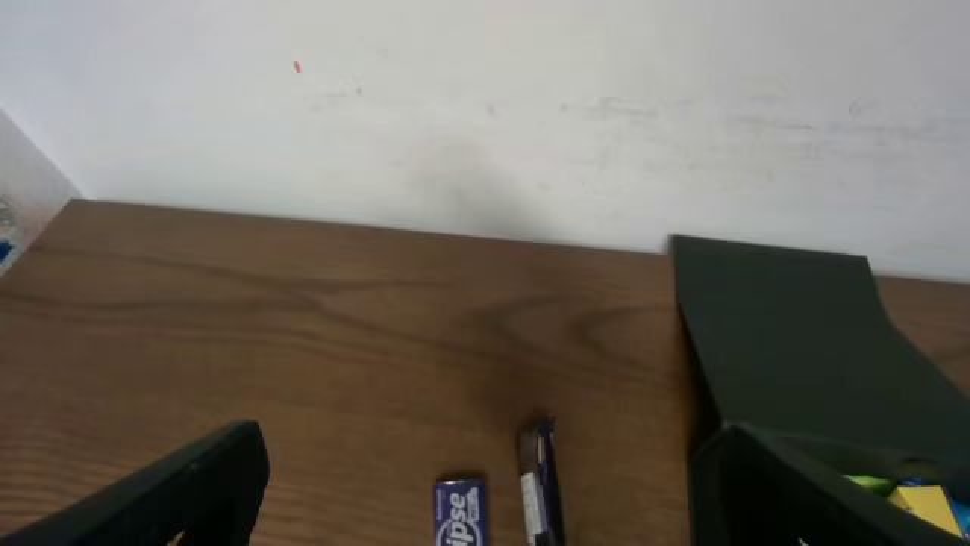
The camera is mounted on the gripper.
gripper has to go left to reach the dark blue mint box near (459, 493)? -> Yep.
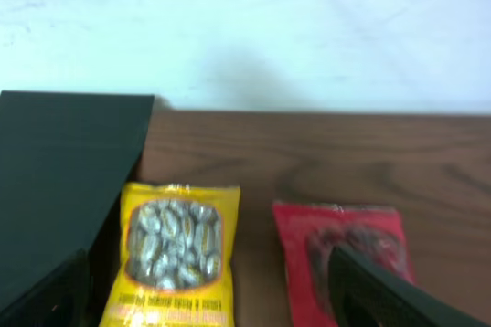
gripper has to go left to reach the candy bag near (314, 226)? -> Nope.
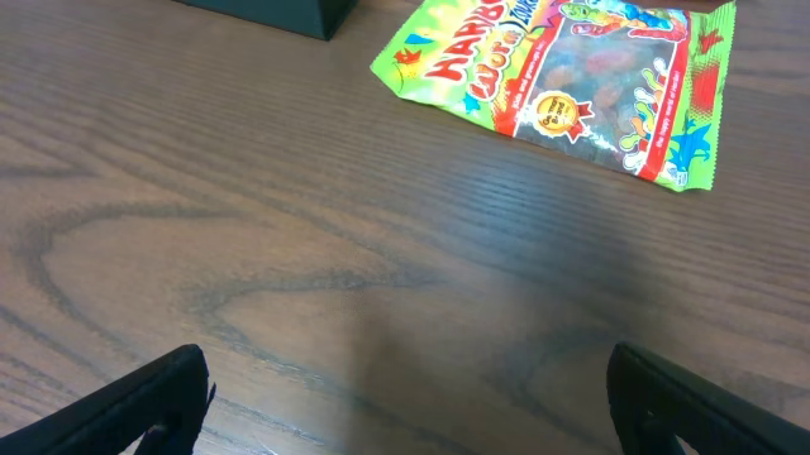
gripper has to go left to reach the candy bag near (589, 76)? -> Nope.
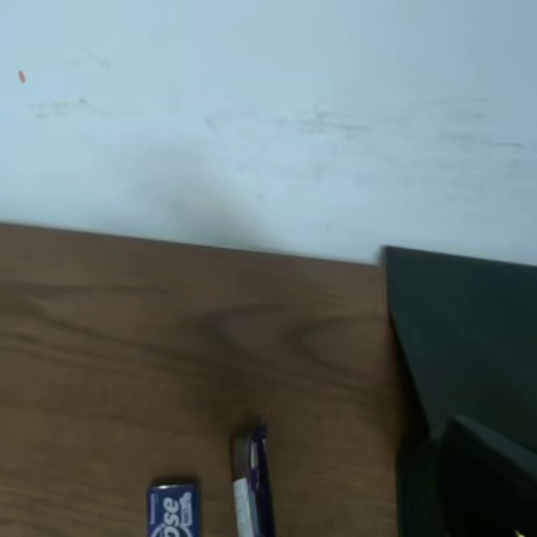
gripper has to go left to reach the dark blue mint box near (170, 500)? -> Yep.
